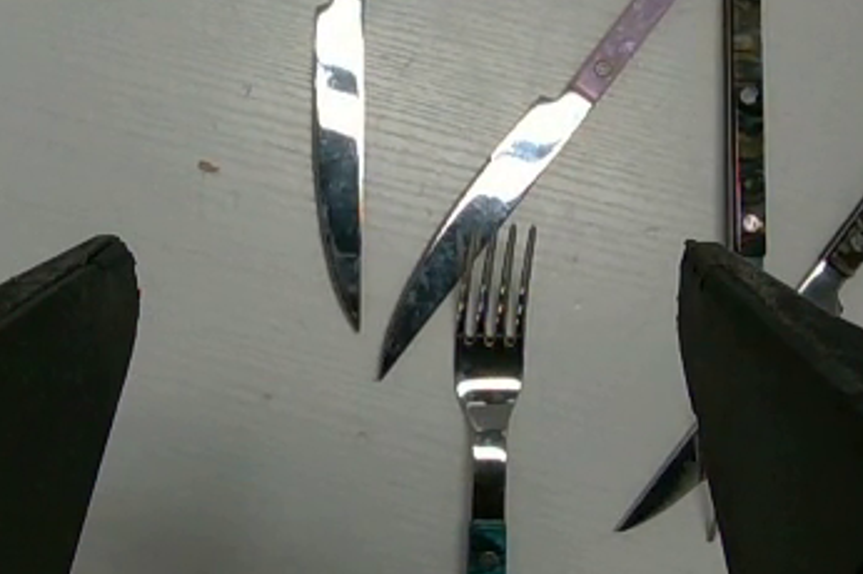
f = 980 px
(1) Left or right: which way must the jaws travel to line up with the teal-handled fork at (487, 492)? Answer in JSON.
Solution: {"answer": "right"}
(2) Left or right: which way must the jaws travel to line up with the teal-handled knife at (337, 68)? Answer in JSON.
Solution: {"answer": "left"}
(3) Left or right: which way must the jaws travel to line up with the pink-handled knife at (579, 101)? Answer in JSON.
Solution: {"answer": "right"}
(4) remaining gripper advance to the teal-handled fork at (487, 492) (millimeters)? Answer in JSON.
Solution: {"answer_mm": 37}
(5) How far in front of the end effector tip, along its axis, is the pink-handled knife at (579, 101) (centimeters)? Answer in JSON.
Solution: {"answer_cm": 16}
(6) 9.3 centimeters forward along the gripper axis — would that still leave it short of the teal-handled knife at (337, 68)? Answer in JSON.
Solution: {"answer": true}
